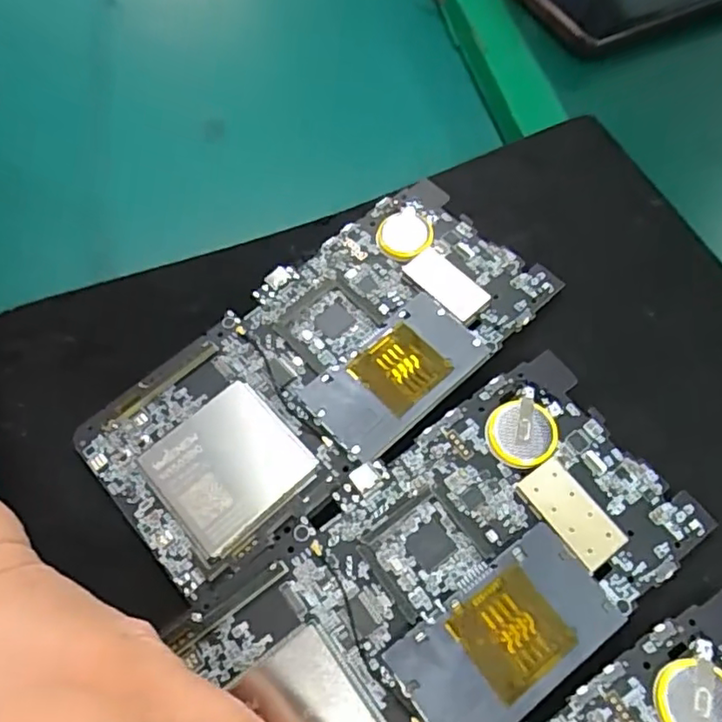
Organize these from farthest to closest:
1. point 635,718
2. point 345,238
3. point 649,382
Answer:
point 345,238 > point 649,382 > point 635,718

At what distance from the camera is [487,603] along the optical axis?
165 millimetres

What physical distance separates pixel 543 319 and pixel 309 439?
0.09 metres

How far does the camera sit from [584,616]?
0.536 ft

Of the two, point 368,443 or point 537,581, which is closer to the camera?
point 537,581

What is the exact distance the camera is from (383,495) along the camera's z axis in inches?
7.10

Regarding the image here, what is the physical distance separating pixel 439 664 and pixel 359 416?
72 millimetres

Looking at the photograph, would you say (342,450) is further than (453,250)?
No

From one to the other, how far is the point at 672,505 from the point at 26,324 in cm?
22.0

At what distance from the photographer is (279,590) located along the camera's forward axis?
0.561 feet

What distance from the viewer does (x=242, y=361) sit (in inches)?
8.16

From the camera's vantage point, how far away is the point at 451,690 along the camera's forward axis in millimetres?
158

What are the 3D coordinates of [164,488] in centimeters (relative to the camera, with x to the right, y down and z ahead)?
(-5.9, 3.8, 18.7)

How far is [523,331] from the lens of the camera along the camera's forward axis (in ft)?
0.68

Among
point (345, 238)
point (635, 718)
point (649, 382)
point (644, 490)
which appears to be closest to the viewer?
point (635, 718)

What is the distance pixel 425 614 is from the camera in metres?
0.17

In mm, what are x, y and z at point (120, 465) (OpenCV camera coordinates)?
(-75, 33, 193)

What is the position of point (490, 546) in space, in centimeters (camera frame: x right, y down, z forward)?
(3.6, 5.2, 17.4)

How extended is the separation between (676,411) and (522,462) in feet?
0.20

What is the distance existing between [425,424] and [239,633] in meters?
0.08

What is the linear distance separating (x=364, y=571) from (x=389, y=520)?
0.01 m

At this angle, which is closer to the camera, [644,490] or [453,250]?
[644,490]

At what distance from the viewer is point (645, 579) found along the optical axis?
0.17 metres
